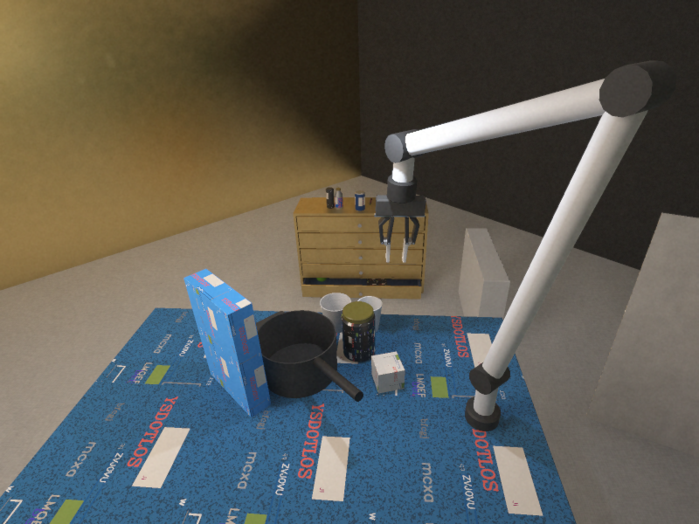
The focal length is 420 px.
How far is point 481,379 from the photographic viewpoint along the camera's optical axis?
83.9 centimetres

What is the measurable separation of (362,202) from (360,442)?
1.974m

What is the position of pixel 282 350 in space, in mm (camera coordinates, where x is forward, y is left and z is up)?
(1137, 183, -243)

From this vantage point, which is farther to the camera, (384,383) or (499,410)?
(384,383)

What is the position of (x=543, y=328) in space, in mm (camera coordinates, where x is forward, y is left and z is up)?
(2599, -1217, -418)

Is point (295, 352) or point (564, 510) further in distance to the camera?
point (295, 352)

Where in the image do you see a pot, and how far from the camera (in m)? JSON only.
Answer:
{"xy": [298, 346], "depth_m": 1.150}

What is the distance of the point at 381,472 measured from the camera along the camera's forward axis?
2.711 feet

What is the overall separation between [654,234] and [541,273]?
1191 millimetres

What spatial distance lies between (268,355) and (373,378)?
0.287 metres

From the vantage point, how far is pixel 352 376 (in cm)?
105.0

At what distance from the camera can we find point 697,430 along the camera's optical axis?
69.61 inches

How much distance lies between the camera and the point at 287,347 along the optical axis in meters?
1.149

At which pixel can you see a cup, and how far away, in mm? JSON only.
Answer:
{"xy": [335, 305], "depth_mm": 1230}

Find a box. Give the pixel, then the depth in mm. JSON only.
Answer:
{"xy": [387, 372], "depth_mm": 975}

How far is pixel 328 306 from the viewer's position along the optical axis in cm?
122.2

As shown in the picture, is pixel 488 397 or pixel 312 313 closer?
pixel 488 397

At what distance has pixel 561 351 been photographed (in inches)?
95.32

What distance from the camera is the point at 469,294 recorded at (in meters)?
2.551

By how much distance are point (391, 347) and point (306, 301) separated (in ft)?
6.065
